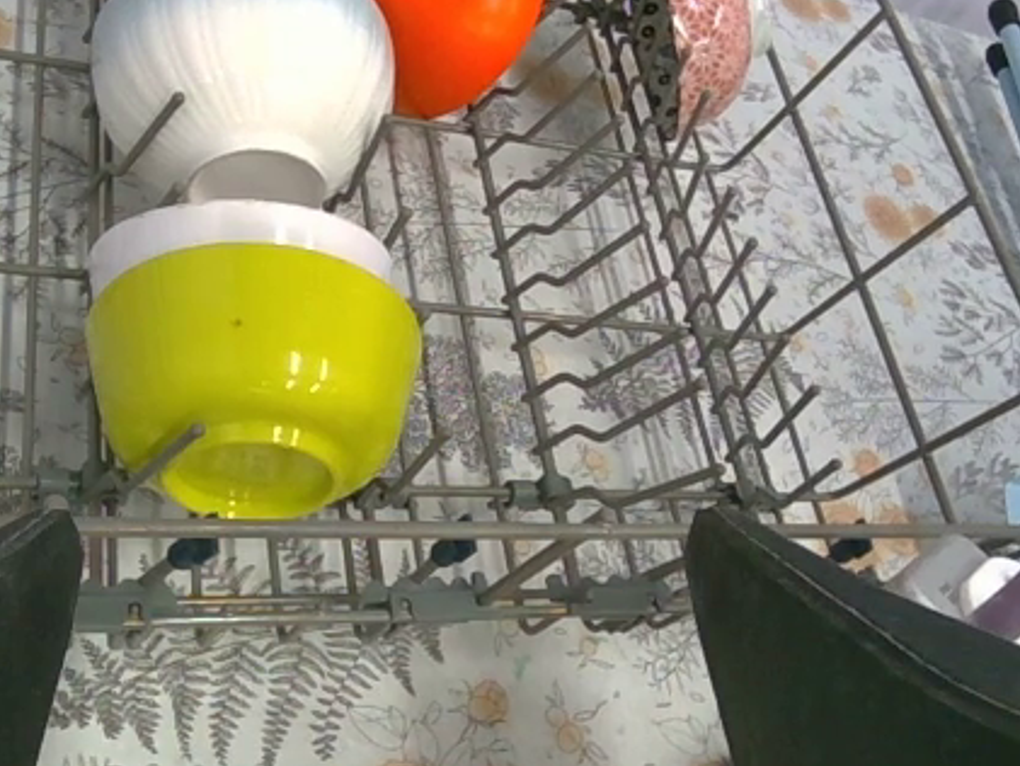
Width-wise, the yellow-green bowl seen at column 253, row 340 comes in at 4.0 inches.
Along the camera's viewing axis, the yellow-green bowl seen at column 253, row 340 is 12.1 inches out.
